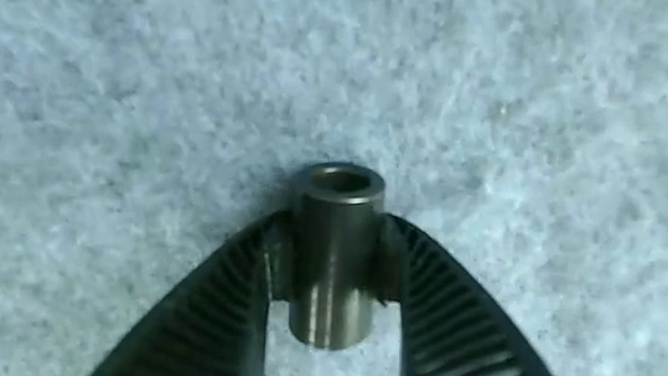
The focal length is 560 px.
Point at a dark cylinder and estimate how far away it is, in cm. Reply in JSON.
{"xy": [337, 205], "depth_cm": 9.9}
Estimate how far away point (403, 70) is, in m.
0.108
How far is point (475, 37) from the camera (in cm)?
10.5
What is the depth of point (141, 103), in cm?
11.0
